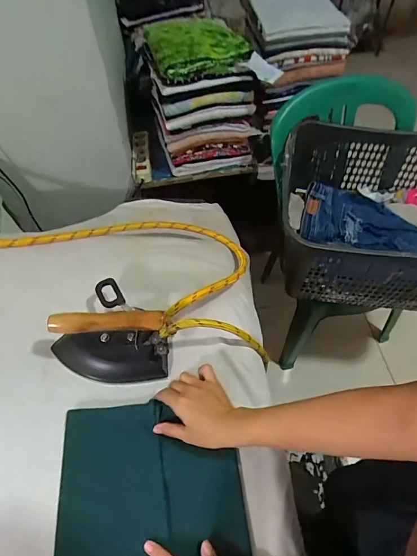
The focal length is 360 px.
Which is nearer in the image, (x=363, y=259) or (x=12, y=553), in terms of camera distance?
(x=12, y=553)

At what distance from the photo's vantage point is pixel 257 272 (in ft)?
5.29

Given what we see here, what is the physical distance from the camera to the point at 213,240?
0.81 meters

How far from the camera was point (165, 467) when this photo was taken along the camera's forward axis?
1.765 feet

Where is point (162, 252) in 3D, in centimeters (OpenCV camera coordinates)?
(-9.2, -5.2, 73.0)

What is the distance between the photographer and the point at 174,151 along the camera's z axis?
3.498 ft

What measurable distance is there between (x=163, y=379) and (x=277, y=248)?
1064 mm

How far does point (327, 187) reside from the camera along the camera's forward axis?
1044mm

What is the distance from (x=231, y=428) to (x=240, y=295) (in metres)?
0.30

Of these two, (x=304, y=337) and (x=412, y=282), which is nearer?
(x=412, y=282)

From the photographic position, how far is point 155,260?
714mm

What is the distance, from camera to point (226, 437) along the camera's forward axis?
1.628ft

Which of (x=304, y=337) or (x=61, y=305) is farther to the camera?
(x=304, y=337)

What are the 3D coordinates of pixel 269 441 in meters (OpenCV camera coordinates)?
(0.079, 0.212, 0.471)

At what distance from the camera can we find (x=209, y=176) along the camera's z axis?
113.9 centimetres

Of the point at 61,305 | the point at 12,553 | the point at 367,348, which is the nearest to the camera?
the point at 12,553

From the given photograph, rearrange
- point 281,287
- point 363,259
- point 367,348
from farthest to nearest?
1. point 281,287
2. point 367,348
3. point 363,259

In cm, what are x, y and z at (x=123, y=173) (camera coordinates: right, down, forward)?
(-24.9, -30.7, 106.7)

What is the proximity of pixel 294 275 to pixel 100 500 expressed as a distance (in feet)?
2.19

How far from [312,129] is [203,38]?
36.8 cm

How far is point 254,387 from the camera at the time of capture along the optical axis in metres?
0.61

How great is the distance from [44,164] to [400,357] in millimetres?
1436

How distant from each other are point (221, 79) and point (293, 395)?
1230 millimetres
